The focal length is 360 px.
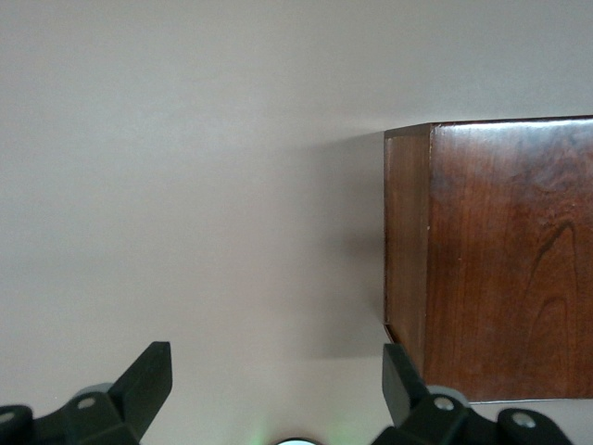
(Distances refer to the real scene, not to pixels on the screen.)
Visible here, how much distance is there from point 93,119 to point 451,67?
0.581 meters

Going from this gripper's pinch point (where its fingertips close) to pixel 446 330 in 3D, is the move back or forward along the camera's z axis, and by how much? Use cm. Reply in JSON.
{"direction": "forward", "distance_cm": 26.2}

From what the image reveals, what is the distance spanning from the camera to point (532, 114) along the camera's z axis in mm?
577

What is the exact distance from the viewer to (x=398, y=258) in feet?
1.738

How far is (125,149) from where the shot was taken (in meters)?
0.590

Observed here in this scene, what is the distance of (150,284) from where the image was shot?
640 millimetres

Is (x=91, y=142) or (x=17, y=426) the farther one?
(x=91, y=142)

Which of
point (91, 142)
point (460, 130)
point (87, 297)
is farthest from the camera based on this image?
point (87, 297)

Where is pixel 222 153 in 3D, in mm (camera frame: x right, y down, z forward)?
(-126, -120, 592)

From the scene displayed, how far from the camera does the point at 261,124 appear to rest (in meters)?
0.582

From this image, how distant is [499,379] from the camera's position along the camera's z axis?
0.440 meters

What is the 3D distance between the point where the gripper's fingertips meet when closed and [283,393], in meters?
0.583

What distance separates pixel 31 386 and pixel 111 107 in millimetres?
550

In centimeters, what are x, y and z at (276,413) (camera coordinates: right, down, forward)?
(-4.5, 36.3, 69.6)

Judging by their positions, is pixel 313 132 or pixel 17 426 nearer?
pixel 17 426

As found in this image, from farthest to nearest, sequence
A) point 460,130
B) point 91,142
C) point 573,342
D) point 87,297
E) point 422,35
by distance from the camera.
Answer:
point 87,297 → point 91,142 → point 422,35 → point 573,342 → point 460,130

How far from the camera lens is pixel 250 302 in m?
0.647

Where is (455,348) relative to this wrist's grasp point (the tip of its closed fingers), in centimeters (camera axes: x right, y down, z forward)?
(19.9, 8.5, 26.7)

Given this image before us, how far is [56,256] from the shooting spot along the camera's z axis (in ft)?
2.062

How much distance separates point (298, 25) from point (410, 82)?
0.642ft

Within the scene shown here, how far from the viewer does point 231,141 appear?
58.7cm

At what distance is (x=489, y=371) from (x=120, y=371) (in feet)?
2.059

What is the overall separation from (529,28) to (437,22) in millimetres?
142

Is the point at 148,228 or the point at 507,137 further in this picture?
the point at 148,228

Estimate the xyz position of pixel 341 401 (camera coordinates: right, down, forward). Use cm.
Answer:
(8.1, 33.9, 69.0)

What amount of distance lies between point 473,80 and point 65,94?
65.3cm

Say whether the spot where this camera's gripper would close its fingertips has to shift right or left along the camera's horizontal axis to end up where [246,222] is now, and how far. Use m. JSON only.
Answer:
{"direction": "left", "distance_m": 0.081}
